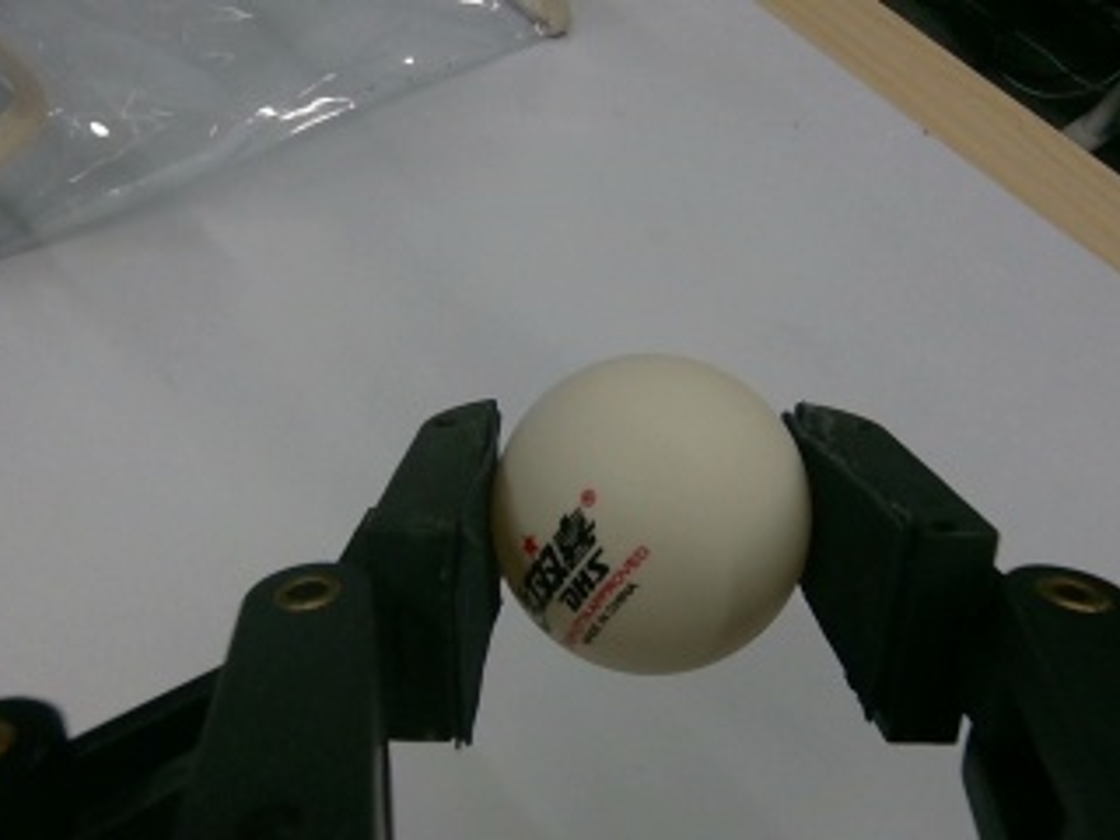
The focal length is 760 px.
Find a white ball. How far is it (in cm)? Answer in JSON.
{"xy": [649, 491], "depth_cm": 7.4}
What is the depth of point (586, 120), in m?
0.290
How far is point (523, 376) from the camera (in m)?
0.230
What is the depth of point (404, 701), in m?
0.073
